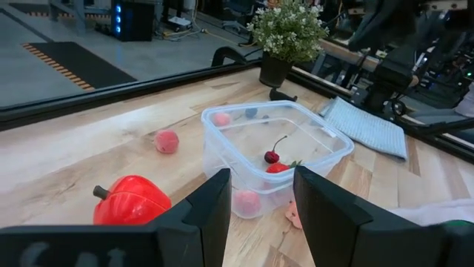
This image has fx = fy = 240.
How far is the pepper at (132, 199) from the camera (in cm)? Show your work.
True size ≈ 5.6 cm
Endpoints: (101, 199), (169, 199)
Size in the image = 169 - 101 = 68 px
Distance = focal length × true size / size in the image = 240 × 5.6 / 68 = 19.8 cm
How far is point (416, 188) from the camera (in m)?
0.418
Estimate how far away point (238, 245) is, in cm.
23.5
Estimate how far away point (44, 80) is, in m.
1.879
